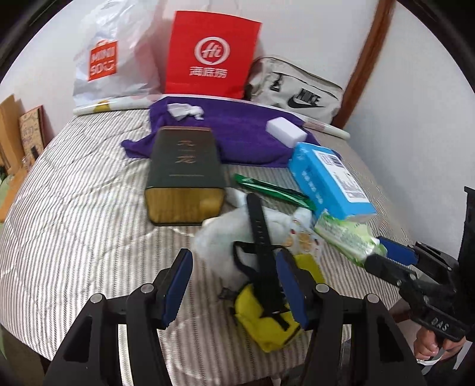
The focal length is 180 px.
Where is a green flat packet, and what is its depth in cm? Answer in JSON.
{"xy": [267, 187], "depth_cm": 26.2}
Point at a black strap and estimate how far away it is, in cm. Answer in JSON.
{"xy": [261, 237], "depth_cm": 18.1}
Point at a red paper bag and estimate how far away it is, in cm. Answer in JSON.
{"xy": [211, 56], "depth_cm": 35.5}
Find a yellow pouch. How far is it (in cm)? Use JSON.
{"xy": [261, 321], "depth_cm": 13.2}
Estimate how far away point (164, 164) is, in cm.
17.0
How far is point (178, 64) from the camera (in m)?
0.36
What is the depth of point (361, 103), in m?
0.56
